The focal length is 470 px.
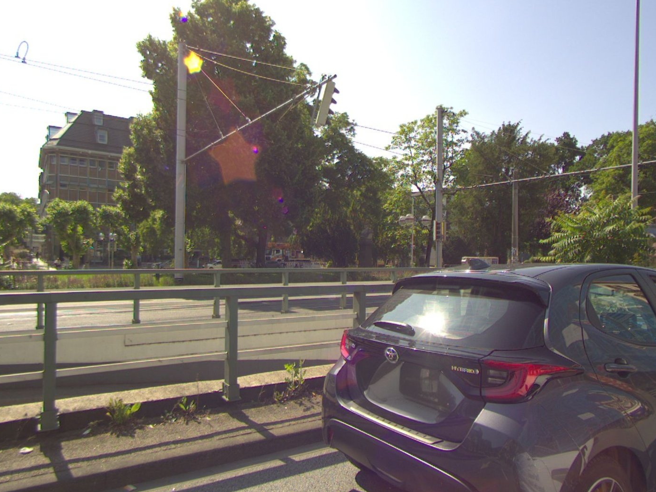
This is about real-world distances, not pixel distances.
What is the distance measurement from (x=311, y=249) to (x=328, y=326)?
49584mm

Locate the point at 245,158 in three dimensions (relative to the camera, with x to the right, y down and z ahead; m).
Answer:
(-3.83, -3.87, 21.30)

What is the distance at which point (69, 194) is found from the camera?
2515 inches

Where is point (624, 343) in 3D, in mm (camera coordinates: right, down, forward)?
(1506, 477, 2434)

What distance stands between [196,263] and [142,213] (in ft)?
144

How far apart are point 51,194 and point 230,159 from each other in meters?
52.6

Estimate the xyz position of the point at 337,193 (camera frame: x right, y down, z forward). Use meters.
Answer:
(0.81, -4.47, 40.89)

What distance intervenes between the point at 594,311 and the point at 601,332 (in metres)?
0.11

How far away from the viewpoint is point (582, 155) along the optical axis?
74.7 m

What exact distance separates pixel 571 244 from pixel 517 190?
27.9 m

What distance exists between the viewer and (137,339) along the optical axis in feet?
25.9

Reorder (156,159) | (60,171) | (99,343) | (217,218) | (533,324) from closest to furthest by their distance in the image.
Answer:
(533,324), (99,343), (156,159), (217,218), (60,171)

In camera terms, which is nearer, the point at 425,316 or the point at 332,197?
the point at 425,316

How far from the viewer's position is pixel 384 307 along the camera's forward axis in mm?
2367

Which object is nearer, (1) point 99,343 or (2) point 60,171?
(1) point 99,343

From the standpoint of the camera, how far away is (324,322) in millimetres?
2843

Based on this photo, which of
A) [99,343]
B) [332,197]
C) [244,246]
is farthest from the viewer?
[244,246]

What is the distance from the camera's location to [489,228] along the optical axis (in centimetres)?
3801

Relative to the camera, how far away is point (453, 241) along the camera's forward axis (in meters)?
36.6

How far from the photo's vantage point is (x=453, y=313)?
81.5 inches

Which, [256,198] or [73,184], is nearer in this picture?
[256,198]

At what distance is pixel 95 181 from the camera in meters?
65.8

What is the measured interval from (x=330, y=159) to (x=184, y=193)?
74.4 ft
